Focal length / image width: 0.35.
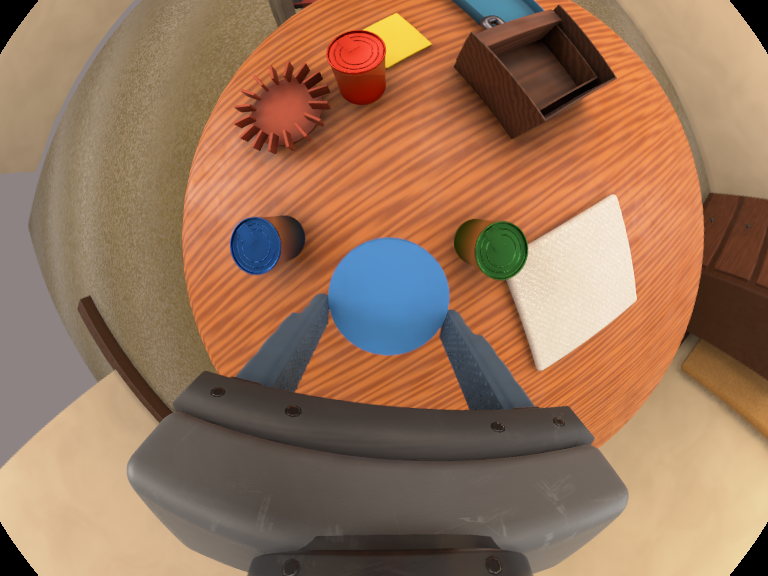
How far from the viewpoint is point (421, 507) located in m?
0.041

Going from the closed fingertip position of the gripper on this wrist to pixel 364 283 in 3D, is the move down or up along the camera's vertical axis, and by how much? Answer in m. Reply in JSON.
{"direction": "up", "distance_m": 0.025}

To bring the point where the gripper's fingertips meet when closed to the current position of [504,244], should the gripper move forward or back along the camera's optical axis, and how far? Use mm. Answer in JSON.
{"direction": "forward", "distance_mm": 49}

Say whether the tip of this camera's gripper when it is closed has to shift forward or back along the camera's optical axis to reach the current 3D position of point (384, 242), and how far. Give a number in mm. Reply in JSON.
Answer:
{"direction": "back", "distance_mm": 23}

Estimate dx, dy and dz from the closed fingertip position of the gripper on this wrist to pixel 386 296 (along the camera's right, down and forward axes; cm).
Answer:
(0.0, -1.6, -1.3)

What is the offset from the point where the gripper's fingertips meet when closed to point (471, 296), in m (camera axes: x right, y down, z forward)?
(0.120, -0.010, 0.156)

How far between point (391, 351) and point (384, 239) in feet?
0.280

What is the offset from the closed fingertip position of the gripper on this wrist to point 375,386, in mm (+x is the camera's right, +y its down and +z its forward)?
(-15, 131, 196)

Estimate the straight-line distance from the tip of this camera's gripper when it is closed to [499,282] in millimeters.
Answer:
222

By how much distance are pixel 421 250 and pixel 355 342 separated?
0.279 feet

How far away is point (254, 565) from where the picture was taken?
27 millimetres

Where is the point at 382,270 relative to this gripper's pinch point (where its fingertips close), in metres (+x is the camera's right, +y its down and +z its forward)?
(-0.003, -0.034, -0.018)

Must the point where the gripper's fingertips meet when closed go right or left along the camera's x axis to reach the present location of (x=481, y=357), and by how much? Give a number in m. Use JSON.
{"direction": "right", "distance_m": 0.049}

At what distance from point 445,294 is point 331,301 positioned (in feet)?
0.273

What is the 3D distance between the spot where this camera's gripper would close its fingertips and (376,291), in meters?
0.025

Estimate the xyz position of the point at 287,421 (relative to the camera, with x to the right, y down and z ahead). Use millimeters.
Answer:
(-25, 35, 61)

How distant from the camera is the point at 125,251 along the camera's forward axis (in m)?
1.113

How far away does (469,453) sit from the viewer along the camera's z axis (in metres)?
0.058

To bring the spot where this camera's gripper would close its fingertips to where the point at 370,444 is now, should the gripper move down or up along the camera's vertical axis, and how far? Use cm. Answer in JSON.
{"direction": "down", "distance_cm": 1.6}

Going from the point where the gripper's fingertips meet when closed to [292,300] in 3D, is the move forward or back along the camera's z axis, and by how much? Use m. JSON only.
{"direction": "forward", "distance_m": 0.159}
